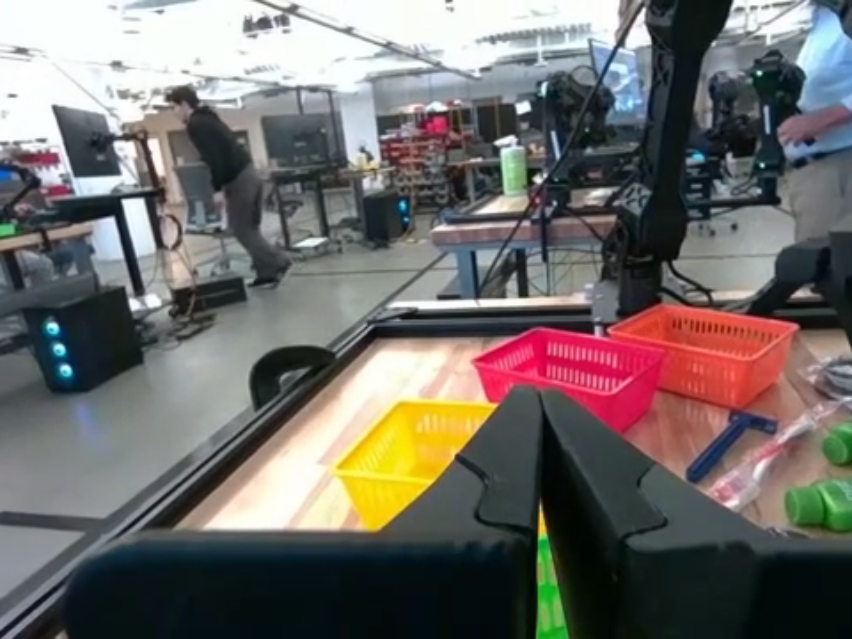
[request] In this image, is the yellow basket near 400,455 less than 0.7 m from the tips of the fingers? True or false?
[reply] true
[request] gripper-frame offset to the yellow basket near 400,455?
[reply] 0.078 m left, 0.197 m down, 0.296 m forward
